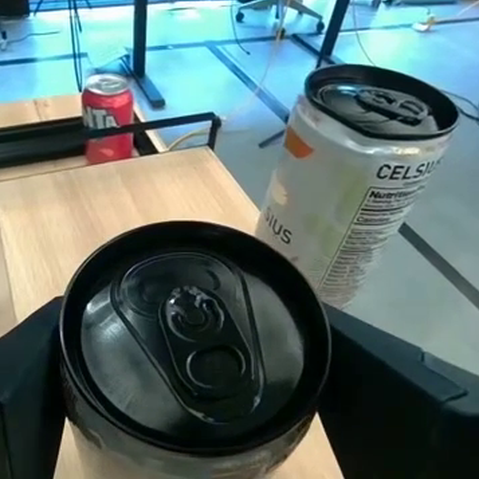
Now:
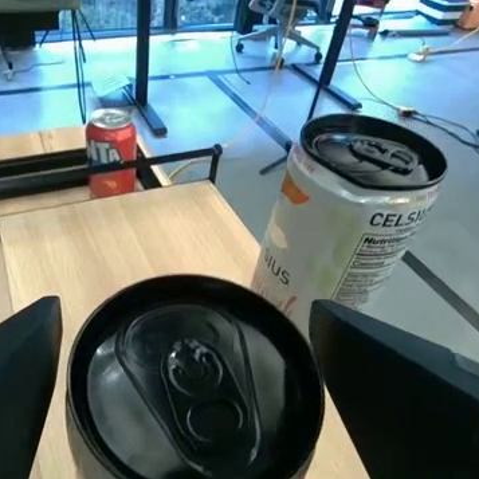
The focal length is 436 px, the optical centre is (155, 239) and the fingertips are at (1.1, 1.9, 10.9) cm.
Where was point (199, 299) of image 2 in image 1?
[198, 247]
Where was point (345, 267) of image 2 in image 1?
[349, 224]
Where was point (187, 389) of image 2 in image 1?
[186, 335]
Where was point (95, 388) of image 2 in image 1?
[90, 339]
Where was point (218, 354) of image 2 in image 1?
[218, 301]
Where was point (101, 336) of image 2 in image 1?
[94, 285]
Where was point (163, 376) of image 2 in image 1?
[161, 323]
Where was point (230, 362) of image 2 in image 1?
[231, 309]
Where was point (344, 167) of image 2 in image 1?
[350, 117]
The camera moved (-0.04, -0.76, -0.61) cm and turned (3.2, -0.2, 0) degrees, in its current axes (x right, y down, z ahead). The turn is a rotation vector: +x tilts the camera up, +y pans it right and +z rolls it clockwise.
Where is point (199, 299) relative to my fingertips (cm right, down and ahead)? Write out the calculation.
Same point in image 1: (198, 247)
Lens distortion: small
With the camera's turn undone = (198, 247) rotated by (-3.2, 0.2, 0) degrees = (200, 271)
Parallax in y = 271 - 299 = -28 px
Pixels from centre = 271 - 239 = 32 px
Depth = (focal length * move down - pixels from centre * move ahead) / parallax = (436 * (-0.76) - 32 * (-0.61)) / (-28) = (-331.36 - (-19.52)) / (-28) = -311.84 / (-28) = 11.1 cm
Right of the camera = (x - centre x) * depth / focal length = (199 - 155) * 11.1 / 436 = 1.1 cm
Down from the camera = (y - centre y) * depth / focal length = (299 - 239) * 11.1 / 436 = 1.5 cm
From the fingertips = (right, down, depth) - fingertips = (1.1, 1.5, 11.1) - (1.1, 1.9, 10.9) = (0.0, -0.4, 0.2) cm
If I closed now, would that point be between the fingertips? yes
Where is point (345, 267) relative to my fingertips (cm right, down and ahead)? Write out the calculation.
Same point in image 1: (349, 224)
Lens distortion: small
With the camera's turn undone = (349, 224) rotated by (-3.2, 0.2, 0) degrees = (351, 248)
Parallax in y = 248 - 267 = -19 px
Pixels from centre = 248 - 239 = 9 px
Depth = (focal length * move down - pixels from centre * move ahead) / parallax = (436 * (-0.76) - 9 * (-0.61)) / (-19) = (-331.36 - (-5.49)) / (-19) = -325.87 / (-19) = 17.2 cm
Right of the camera = (x - centre x) * depth / focal length = (345 - 155) * 17.2 / 436 = 7.5 cm
Down from the camera = (y - centre y) * depth / focal length = (267 - 239) * 17.2 / 436 = 1.1 cm
From the fingertips = (right, down, depth) - fingertips = (7.5, 1.1, 17.2) - (1.1, 1.9, 10.9) = (6.4, -0.8, 6.3) cm
If I closed now, would that point be between the fingertips? no
